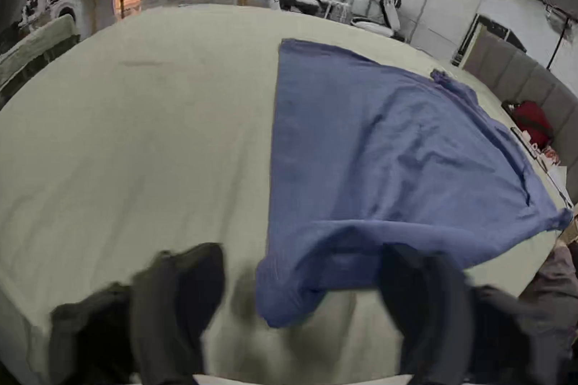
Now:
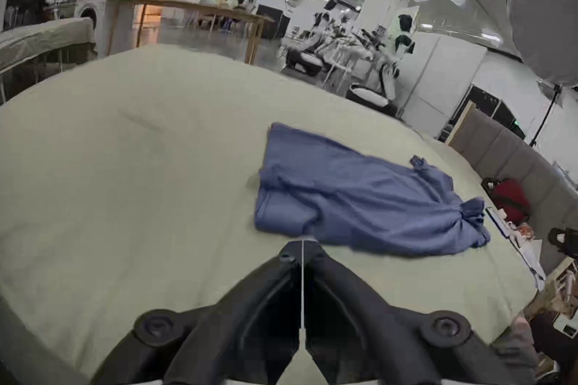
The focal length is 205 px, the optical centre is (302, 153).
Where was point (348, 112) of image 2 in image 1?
[358, 32]
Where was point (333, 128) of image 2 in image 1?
[346, 45]
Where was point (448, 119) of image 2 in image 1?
[457, 49]
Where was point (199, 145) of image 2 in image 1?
[207, 66]
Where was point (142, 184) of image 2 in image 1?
[146, 111]
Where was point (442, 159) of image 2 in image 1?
[460, 79]
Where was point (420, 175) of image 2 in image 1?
[445, 86]
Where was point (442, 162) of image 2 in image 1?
[460, 81]
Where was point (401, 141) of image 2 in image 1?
[416, 58]
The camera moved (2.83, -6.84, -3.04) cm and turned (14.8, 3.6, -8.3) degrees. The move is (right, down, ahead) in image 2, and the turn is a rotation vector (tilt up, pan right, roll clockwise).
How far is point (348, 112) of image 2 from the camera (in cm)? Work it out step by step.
Same point in image 1: (358, 32)
Lens distortion: too large to triangulate
Depth by eye ≈ 86.3 cm
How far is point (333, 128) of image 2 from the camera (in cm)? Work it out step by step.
Same point in image 1: (346, 45)
Lens distortion: too large to triangulate
Depth by eye ≈ 62.1 cm
